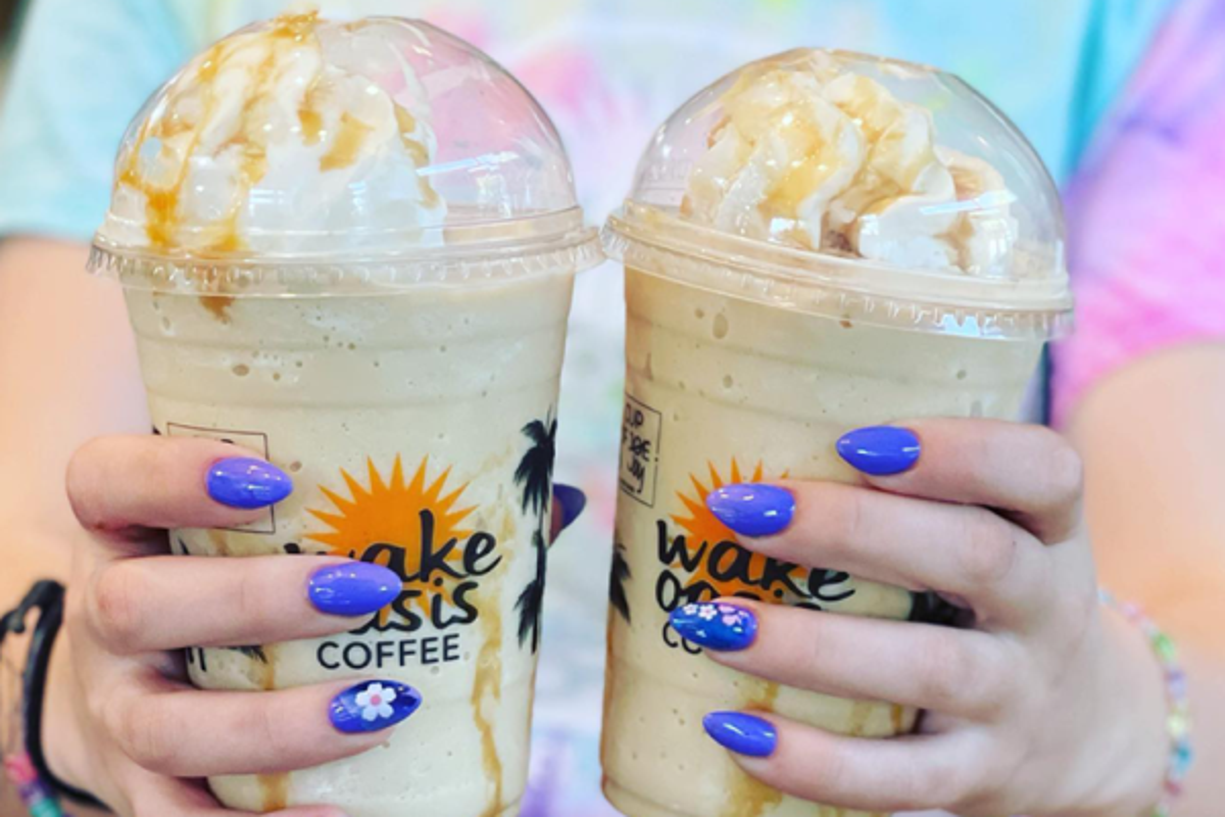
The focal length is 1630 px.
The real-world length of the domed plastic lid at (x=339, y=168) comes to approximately 3.6 in.
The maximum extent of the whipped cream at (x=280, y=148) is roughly 2.5 in.
